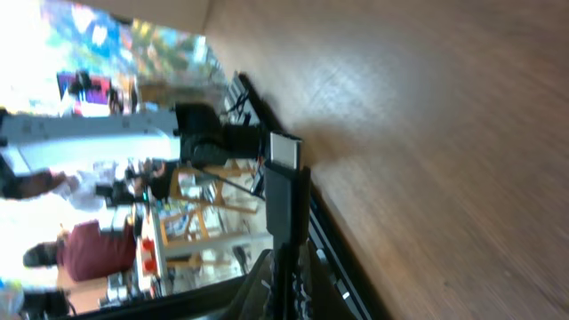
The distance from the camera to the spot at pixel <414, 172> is 287 millimetres.
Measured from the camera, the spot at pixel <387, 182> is 315 millimetres away.
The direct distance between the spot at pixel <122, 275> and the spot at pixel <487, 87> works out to 2473 millimetres.
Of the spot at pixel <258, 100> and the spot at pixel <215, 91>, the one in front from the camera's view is the spot at pixel <258, 100>.
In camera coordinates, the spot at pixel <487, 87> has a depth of 233 millimetres.
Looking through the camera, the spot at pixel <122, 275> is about 2101 millimetres away.
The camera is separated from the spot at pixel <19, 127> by 337 millimetres.
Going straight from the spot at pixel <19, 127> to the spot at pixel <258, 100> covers 357 millimetres.
